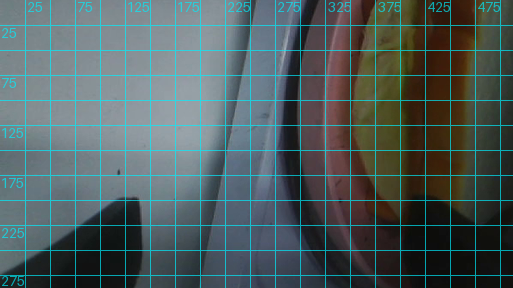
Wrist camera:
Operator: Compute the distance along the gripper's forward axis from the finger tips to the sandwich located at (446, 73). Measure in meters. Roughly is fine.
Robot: 0.08
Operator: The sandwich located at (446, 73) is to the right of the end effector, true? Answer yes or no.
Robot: Yes
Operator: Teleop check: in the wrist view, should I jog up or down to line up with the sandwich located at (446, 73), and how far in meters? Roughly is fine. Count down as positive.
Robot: -0.02
